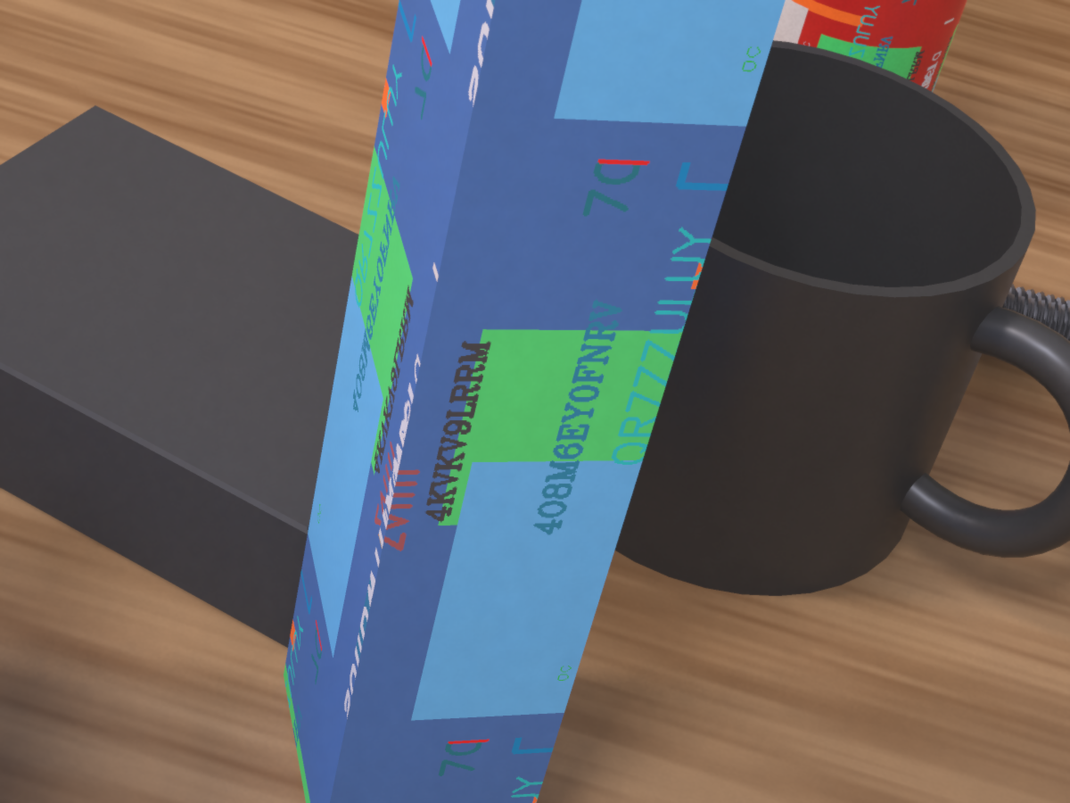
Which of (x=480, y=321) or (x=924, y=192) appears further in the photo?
(x=924, y=192)

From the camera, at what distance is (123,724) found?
0.367 m

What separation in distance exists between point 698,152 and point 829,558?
17.7 cm

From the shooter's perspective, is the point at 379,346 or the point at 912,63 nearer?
the point at 379,346

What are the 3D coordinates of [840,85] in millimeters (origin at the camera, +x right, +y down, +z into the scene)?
(68, -70, 445)

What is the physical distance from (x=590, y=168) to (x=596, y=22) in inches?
0.86

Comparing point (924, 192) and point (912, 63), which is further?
point (912, 63)

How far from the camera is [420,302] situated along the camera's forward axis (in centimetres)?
27.8

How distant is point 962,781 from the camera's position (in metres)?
0.397

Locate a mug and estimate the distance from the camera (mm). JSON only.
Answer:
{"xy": [835, 370], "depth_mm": 386}

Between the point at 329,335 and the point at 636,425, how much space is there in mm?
130

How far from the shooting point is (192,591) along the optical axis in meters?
0.393

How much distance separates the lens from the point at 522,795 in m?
0.350

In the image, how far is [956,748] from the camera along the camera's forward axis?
0.403 metres

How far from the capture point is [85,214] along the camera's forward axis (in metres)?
0.426

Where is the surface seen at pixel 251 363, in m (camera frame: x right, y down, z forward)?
(-0.057, -0.008, 0.400)

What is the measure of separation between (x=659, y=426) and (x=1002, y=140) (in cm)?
23.6

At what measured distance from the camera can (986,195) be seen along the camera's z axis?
1.403 feet
